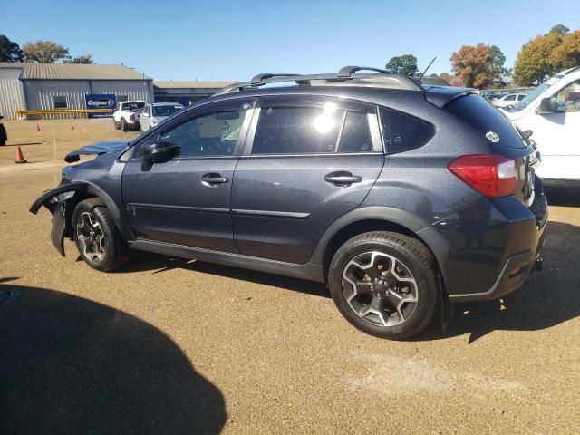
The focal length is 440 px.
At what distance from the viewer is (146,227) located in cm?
416

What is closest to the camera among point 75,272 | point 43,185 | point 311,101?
point 311,101

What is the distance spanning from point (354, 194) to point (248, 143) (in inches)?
41.1

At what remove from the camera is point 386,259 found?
3.00m

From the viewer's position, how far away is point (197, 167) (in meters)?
3.75

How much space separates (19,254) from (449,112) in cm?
477

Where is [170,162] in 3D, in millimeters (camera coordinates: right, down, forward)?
(-1055, -486, 3939)

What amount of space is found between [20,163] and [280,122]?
12708 millimetres

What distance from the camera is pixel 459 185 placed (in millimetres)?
2748

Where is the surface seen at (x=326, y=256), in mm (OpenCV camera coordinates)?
(272, 286, 3299)

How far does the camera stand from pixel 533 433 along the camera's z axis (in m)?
2.18

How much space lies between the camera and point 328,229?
3156mm

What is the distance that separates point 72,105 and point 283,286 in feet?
171

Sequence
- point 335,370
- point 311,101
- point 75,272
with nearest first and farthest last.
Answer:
1. point 335,370
2. point 311,101
3. point 75,272

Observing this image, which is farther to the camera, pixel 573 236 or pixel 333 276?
pixel 573 236

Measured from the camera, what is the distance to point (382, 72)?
3498mm

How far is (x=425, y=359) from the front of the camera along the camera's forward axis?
2.87 meters

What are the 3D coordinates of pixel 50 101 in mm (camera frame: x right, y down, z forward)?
(-25699, -12485, 47688)

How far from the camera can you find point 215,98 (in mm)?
3904

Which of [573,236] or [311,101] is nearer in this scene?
[311,101]

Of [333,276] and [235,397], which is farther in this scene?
[333,276]

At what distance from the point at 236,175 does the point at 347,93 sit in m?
1.05

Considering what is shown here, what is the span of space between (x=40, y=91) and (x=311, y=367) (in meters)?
53.5
